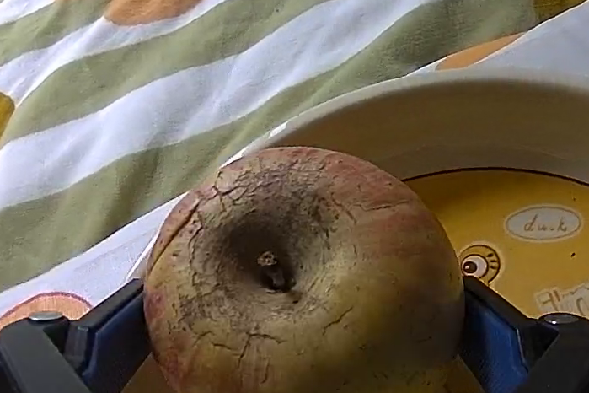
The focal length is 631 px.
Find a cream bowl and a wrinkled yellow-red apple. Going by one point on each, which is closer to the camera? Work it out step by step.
Cream bowl: at (481, 102), depth ≈ 18.1 cm
Wrinkled yellow-red apple: at (303, 321), depth ≈ 11.1 cm
Compare the depths: 11.1 < 18.1
Closer to the camera: wrinkled yellow-red apple
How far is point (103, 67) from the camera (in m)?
0.562
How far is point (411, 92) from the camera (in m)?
0.184
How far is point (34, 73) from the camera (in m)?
0.588
